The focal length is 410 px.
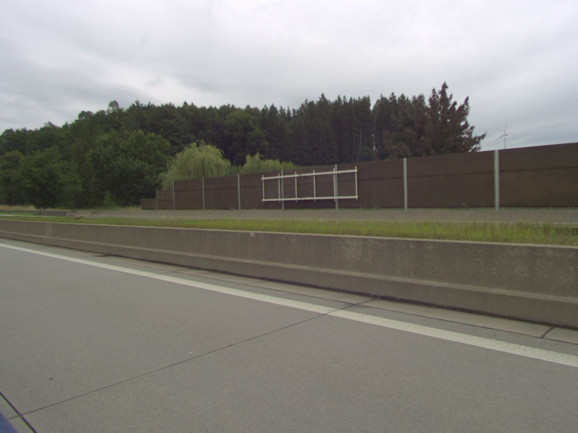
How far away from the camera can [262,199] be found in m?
37.8

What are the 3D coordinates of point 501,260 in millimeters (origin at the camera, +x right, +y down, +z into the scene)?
(2919, 586, 5504)

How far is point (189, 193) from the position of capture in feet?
151

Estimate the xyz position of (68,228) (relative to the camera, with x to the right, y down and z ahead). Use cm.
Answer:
(-869, 44, 1658)

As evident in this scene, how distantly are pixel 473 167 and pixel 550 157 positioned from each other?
13.6 feet

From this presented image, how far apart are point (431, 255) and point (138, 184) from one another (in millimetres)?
65290

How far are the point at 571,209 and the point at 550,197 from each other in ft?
3.81

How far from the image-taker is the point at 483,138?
3062cm

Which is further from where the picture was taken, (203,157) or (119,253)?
(203,157)

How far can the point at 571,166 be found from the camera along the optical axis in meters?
21.0

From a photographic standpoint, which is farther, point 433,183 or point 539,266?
point 433,183

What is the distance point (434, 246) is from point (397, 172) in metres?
22.9

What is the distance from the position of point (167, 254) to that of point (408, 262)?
7092mm

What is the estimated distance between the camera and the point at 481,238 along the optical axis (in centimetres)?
591

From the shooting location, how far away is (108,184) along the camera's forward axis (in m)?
71.0

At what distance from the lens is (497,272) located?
5536 mm

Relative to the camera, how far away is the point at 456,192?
83.2 feet

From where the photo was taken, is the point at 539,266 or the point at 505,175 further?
the point at 505,175

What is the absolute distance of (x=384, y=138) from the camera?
3255 centimetres

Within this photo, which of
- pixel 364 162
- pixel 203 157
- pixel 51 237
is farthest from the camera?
pixel 203 157

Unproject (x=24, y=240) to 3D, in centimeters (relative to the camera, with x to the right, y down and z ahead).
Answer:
(-1274, 110, 2037)

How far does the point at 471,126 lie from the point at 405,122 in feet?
15.6

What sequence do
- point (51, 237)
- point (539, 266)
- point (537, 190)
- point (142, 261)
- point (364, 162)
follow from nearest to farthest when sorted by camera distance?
point (539, 266), point (142, 261), point (51, 237), point (537, 190), point (364, 162)
